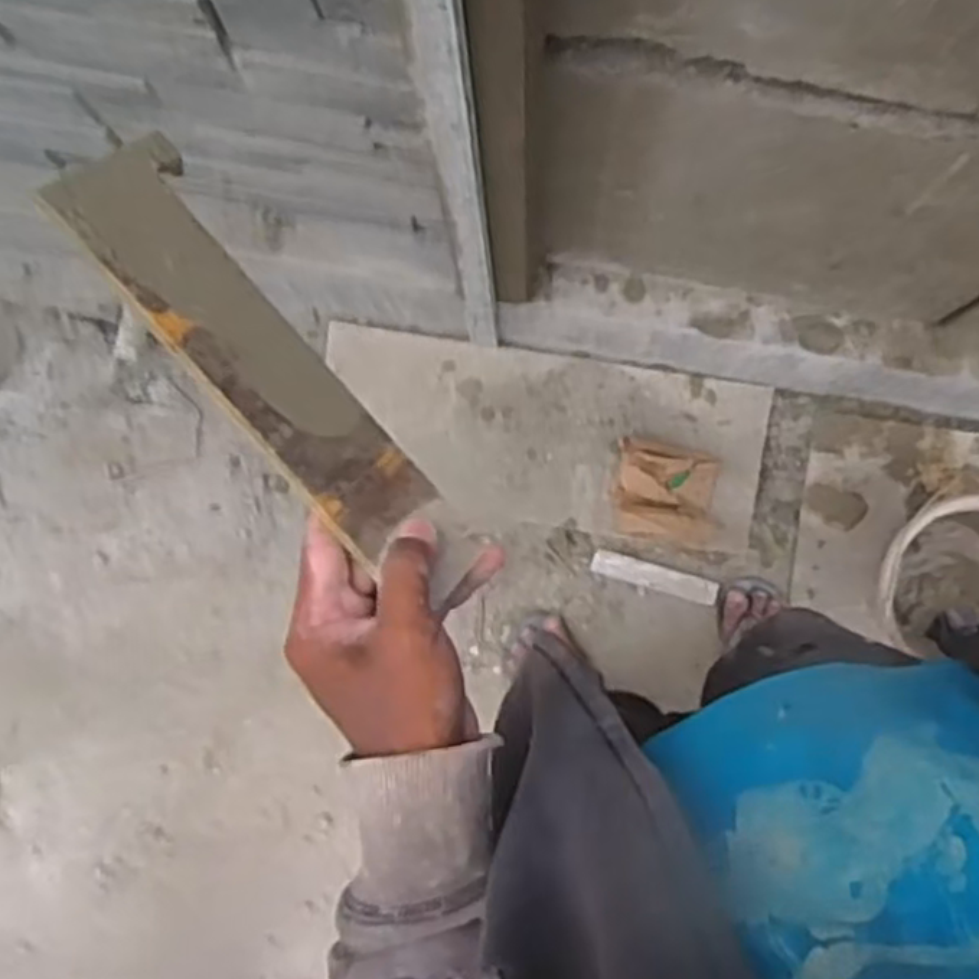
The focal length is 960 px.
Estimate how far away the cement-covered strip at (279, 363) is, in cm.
43.1
